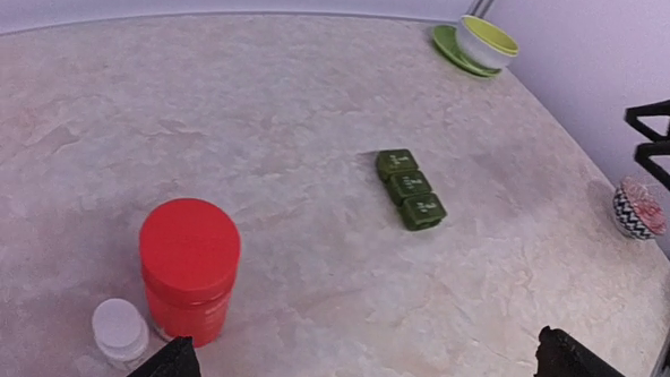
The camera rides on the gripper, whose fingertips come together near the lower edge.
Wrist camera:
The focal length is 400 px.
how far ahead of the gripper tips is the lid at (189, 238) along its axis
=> 0.082 m.
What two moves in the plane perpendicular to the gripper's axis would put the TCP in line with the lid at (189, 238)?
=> Left: 0.085 m and down: 0.024 m.
